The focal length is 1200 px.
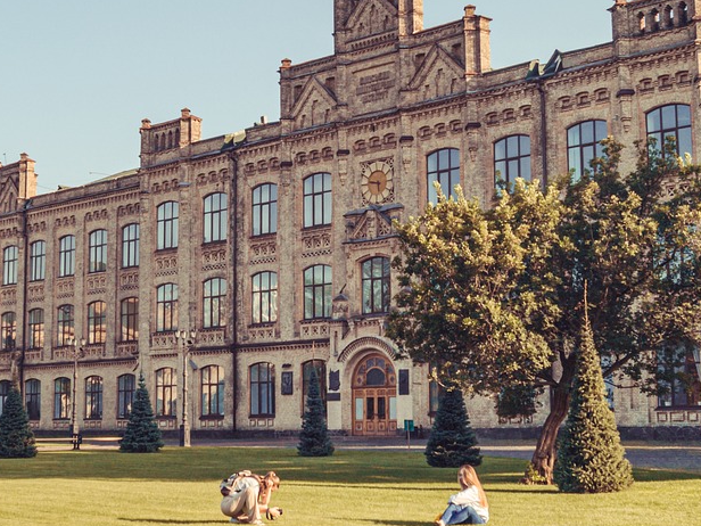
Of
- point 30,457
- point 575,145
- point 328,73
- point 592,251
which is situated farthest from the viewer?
point 328,73

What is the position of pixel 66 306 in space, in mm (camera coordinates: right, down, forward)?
(-16824, 2633, 69858)

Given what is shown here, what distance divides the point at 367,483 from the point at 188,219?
36.3 metres

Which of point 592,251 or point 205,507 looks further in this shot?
point 592,251

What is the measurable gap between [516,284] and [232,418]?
3316 centimetres

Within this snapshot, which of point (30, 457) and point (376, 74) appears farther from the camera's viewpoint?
point (376, 74)

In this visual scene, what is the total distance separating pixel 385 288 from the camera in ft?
177

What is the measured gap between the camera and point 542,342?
92.4 feet

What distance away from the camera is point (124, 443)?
4609 cm

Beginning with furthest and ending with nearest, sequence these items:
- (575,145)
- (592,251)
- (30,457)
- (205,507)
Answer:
(575,145), (30,457), (592,251), (205,507)

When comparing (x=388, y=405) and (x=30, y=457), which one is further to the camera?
(x=388, y=405)

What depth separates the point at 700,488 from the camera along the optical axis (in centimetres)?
2575

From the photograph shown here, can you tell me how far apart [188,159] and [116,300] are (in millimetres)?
9501

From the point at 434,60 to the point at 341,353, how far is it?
1380 centimetres

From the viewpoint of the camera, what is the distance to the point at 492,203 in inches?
1990

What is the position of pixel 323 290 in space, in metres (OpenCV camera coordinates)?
(-1.29, 1.31, 56.76)

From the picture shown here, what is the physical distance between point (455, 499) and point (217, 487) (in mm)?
9331

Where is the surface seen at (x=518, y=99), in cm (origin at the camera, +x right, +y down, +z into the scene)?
(686, -675, 5002)

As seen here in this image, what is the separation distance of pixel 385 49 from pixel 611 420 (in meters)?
32.4

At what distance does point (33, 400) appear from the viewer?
71264mm

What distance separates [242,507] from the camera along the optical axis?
1959 centimetres

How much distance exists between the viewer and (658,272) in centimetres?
2936

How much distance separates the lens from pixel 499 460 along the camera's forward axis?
121ft
